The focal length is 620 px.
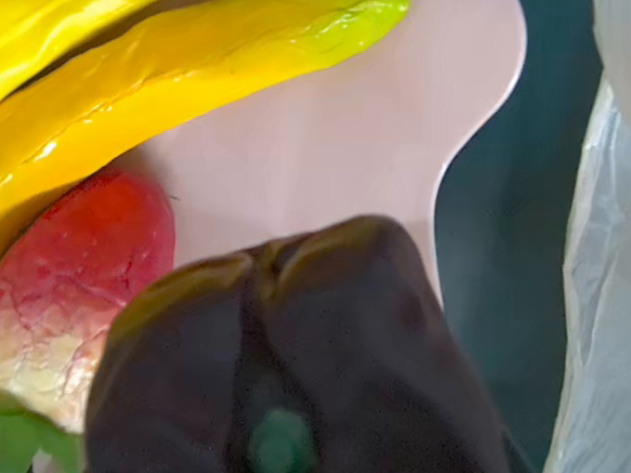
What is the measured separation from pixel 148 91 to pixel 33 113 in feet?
0.108

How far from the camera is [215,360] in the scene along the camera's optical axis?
0.260 feet

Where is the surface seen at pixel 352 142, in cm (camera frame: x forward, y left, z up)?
(20.0, -1.2, 2.9)

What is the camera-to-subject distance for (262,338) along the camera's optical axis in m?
0.079

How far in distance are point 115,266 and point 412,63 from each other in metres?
0.102

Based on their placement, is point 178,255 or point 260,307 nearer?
point 260,307

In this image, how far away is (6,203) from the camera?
177mm

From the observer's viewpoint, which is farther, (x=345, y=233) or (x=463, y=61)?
(x=463, y=61)

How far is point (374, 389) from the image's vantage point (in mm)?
77

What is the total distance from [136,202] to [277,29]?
0.223 feet

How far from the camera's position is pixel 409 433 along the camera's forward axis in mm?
76

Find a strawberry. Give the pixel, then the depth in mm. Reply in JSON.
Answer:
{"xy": [71, 293], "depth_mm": 171}

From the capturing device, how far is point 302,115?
0.203m

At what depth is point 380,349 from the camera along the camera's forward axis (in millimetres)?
79

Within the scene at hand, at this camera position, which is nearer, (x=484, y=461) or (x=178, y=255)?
(x=484, y=461)

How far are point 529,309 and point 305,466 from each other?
0.228 meters

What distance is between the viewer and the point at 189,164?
0.212 m

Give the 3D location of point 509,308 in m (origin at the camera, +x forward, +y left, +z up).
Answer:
(0.281, -0.083, -0.027)
